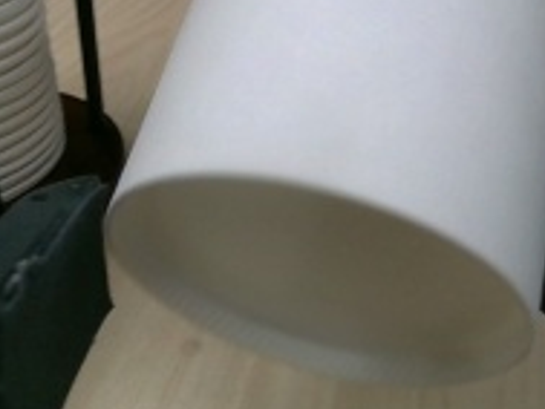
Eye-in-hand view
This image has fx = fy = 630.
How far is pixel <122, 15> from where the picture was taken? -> 36.0 centimeters
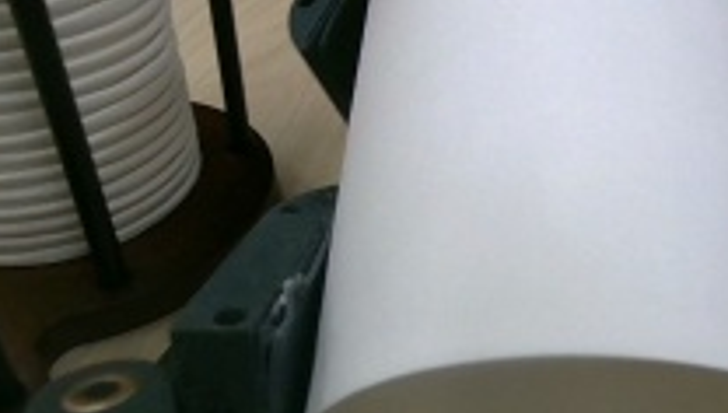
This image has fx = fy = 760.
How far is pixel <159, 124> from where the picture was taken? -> 21.6 centimeters
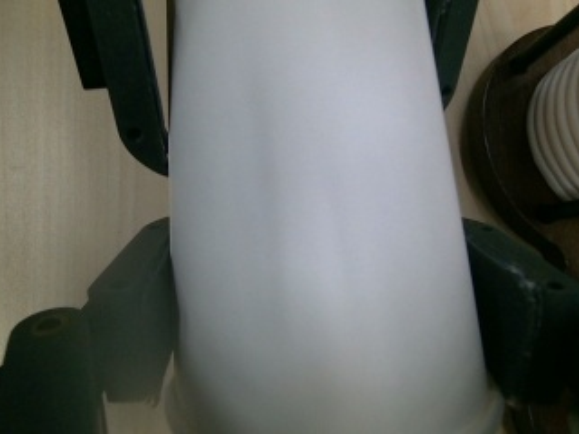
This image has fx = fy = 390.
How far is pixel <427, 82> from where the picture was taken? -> 6.6 centimeters
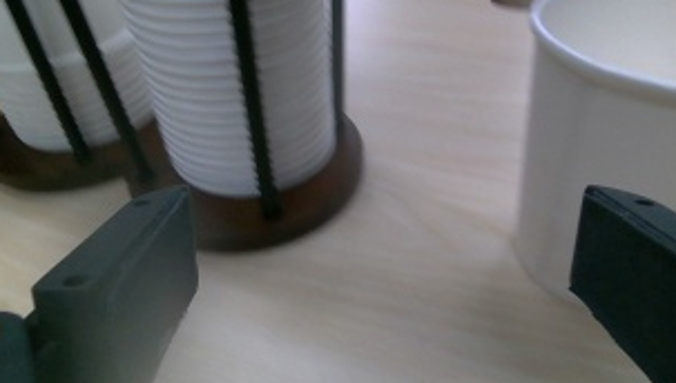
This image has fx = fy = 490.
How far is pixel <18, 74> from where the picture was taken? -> 20.6 centimeters
